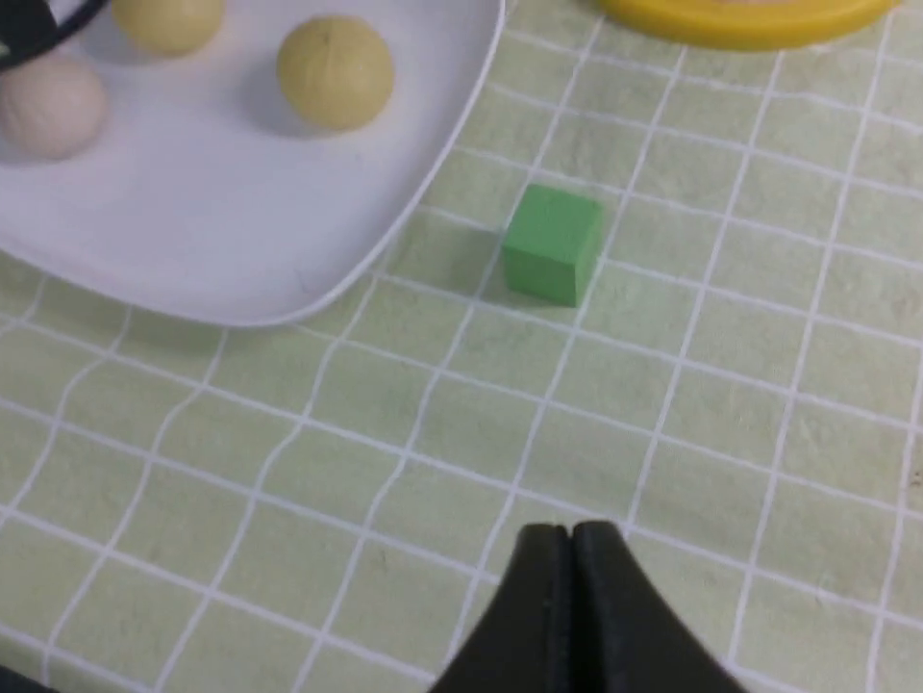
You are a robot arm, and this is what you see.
Question: Suppose the cube @ x=552, y=243 got nudged directly away from the yellow bun @ x=334, y=59. Would it move to the right or left in the image?
Answer: Right.

Question: If a level laser beam moves downward across the image from its top, which of the cube @ x=552, y=243 or the yellow bun @ x=334, y=59 does it cross first?
Answer: The yellow bun.

Question: If a pointer moved straight across the picture from left to right, would it pass the cube @ x=552, y=243 before the yellow bun @ x=334, y=59?
Answer: No.

Question: If a banner gradually covered the image from the bottom up, which of the yellow bun @ x=334, y=59 or the cube @ x=552, y=243 would be hidden first?
Answer: The cube.

